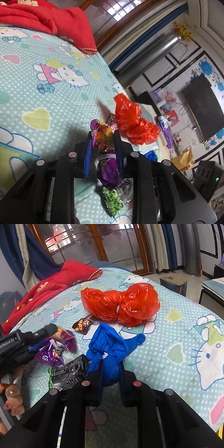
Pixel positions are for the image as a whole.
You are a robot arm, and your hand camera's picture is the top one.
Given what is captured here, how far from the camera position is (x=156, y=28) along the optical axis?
145.8 cm

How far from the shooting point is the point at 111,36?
5.449 feet

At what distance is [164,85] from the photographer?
2.198 metres

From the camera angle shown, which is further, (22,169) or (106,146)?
(106,146)

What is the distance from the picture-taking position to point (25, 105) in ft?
0.310

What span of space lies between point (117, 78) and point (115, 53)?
0.687 m

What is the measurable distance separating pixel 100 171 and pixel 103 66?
13.99 inches

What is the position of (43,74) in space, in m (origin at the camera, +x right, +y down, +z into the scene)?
(-0.112, -0.062, 0.140)

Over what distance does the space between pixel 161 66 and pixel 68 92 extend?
8.499 ft

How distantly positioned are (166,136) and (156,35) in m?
2.171

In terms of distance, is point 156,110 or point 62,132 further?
point 156,110

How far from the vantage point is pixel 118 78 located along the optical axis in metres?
2.375

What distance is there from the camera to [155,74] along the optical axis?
227.7cm

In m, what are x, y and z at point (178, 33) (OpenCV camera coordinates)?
(1.653, -1.853, 1.644)

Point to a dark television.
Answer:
[204,107]

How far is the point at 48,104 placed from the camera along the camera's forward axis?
0.124m

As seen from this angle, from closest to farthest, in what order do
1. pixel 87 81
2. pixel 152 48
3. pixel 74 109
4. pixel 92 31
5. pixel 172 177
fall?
pixel 172 177 → pixel 74 109 → pixel 87 81 → pixel 92 31 → pixel 152 48

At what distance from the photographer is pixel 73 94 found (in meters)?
0.175
